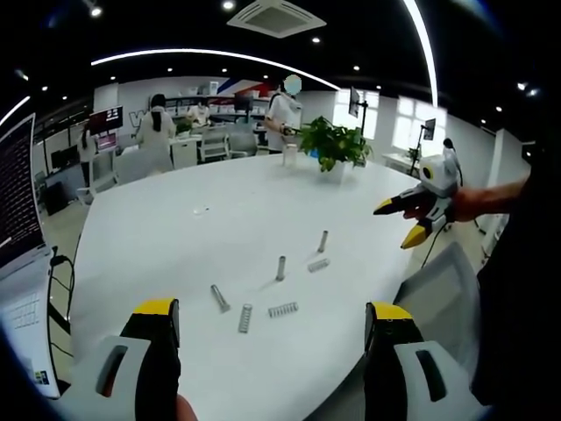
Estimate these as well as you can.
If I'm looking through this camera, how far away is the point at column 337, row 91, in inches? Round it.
194 inches

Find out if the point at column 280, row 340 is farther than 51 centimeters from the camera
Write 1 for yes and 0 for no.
0

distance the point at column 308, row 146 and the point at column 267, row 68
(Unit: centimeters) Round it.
601 centimeters

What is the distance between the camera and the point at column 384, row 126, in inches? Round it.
172 inches

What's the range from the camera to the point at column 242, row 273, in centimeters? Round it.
37 centimeters

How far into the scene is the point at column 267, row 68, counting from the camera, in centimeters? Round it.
471 centimeters

